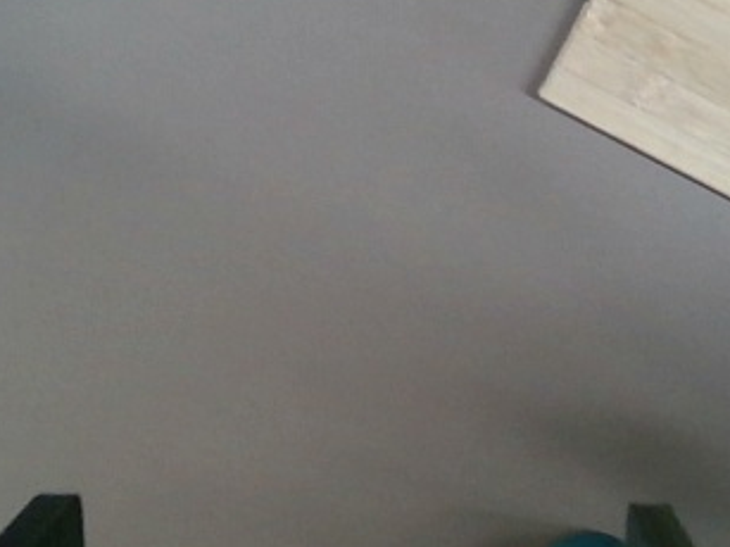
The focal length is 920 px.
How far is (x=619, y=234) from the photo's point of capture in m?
0.53

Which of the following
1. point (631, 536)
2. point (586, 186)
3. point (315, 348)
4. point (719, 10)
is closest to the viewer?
point (631, 536)

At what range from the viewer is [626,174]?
523 mm

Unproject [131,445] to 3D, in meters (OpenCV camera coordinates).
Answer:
(-0.143, 0.105, 0.585)

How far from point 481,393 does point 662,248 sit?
0.14 meters

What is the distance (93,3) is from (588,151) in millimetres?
296

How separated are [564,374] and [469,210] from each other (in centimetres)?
11.5

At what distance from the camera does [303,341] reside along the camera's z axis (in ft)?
1.84

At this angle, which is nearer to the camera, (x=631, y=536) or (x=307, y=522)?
(x=631, y=536)

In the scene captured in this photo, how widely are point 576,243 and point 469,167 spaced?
0.08 metres

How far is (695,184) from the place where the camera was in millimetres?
522

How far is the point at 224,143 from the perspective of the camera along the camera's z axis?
0.54 m

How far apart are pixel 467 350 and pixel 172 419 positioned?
18.5cm

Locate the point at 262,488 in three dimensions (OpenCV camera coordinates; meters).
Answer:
(-0.062, 0.132, 0.585)

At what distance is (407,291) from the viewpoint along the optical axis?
54.9 centimetres

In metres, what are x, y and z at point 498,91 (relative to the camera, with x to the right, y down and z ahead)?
(0.076, -0.104, 0.519)

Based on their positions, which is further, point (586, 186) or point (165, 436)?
point (165, 436)

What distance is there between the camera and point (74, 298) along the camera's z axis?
566 millimetres

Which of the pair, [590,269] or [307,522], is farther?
[307,522]

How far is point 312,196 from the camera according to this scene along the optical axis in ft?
1.77

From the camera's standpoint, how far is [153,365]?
0.57 m

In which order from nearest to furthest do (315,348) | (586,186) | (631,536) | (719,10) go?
(631,536) → (719,10) → (586,186) → (315,348)

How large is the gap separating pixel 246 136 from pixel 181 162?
41 mm
